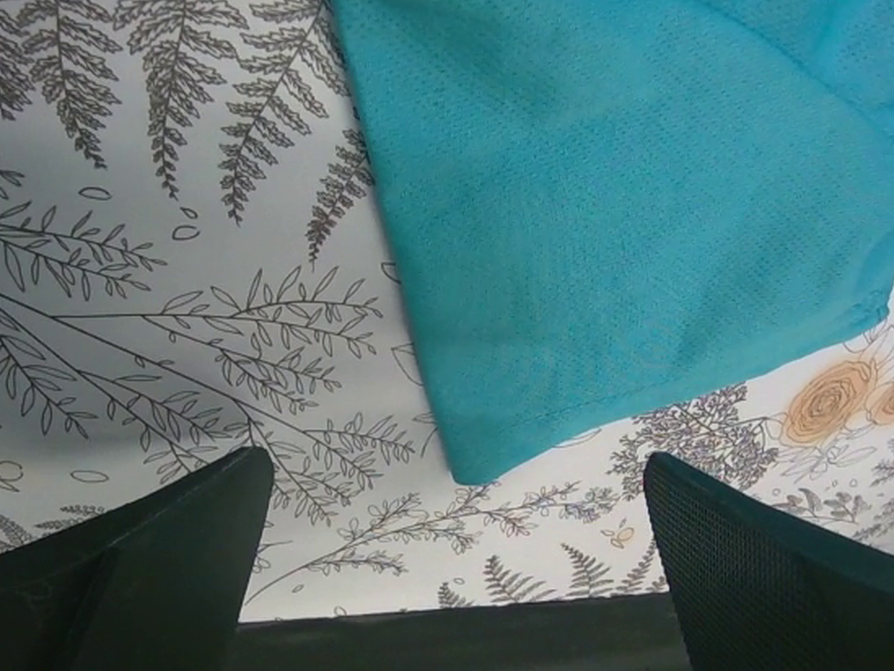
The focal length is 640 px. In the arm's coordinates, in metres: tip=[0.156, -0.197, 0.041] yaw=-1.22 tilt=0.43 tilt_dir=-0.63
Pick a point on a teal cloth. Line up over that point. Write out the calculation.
Teal cloth: pixel (650, 194)
Where the gripper would land: (415, 394)
Error right in the image: about 0.057 m
Error up in the image: about 0.051 m
Image right, in the arm's axes = (cos(yaw), sin(yaw)) = (cos(-1.22), sin(-1.22)) = (0.344, -0.939)
Image up, in the arm's axes = (-sin(yaw), cos(yaw)) = (0.939, 0.344)
Move = error right * image right + error up * image up = 0.057 * (0.344, -0.939) + 0.051 * (0.939, 0.344) = (0.067, -0.036) m
New position = tip + move = (0.156, -0.197) + (0.067, -0.036) = (0.223, -0.233) m
Length of the move = sqrt(0.067^2 + (-0.036)^2) = 0.076 m
Lined up before the move (within 0.02 m)? 0.076 >= 0.02, so no
